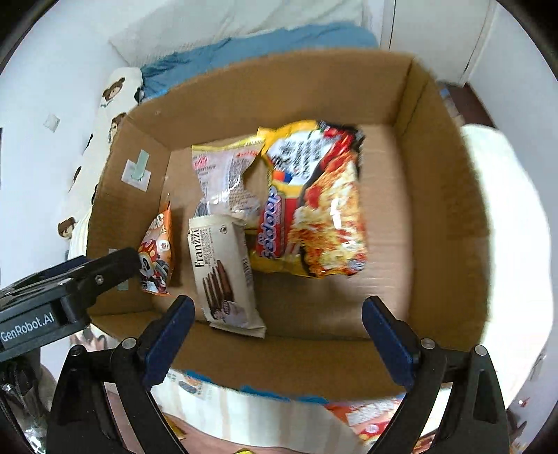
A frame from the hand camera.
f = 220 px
### If I'm looking through this camera, how far away is pixel [315, 331]?
[A] 95 millimeters [B] 45 millimeters [C] 21 millimeters [D] 203 millimeters
[D] 203 millimeters

### Can you tell if the open cardboard box at [450, 224] is more than 200 millimeters away from the camera?
[A] Yes [B] No
[B] No

### Where along the depth axis is the yellow Sedaap noodle pack at [314, 206], counting from the camera?
[A] 57 millimeters [B] 104 millimeters [C] 355 millimeters [D] 193 millimeters
[D] 193 millimeters

### If I'm looking through this camera, how far away is the orange panda pack at [157, 258]?
[A] 113 millimeters [B] 218 millimeters [C] 59 millimeters [D] 420 millimeters
[B] 218 millimeters

### Let me know whether pixel [344, 239] is farther from the camera than 140 millimeters.
[A] No [B] Yes
[B] Yes

### Where along the depth axis is the pale wrapped pack at [223, 178], counting from the camera?
[A] 212 millimeters [B] 464 millimeters
[A] 212 millimeters

### Which would the camera see as farther away: pixel [221, 102] or pixel [455, 173]?
[A] pixel [455, 173] [B] pixel [221, 102]
[B] pixel [221, 102]

